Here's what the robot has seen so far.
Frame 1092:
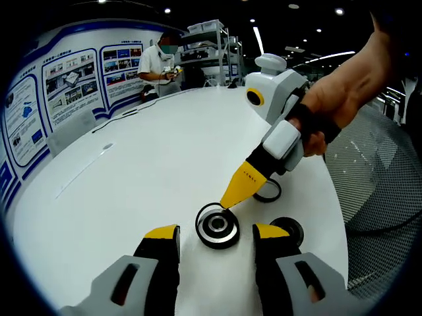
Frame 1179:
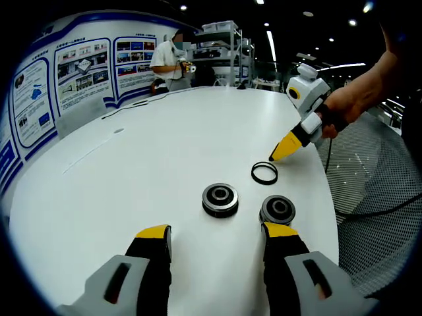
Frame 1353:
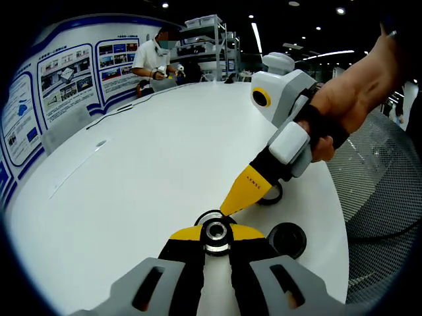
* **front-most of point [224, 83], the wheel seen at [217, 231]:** The wheel seen at [217, 231].
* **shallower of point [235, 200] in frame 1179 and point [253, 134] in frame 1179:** Point [235, 200] in frame 1179.
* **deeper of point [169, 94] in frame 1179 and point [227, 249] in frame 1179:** Point [169, 94] in frame 1179.
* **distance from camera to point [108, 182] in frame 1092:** 22.1 centimetres.
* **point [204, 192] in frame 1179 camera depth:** 16.3 centimetres.
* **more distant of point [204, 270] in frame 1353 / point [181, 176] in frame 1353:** Point [181, 176] in frame 1353.
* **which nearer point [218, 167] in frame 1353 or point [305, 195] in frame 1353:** Point [305, 195] in frame 1353.
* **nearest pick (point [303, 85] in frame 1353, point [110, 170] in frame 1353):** Point [303, 85] in frame 1353.
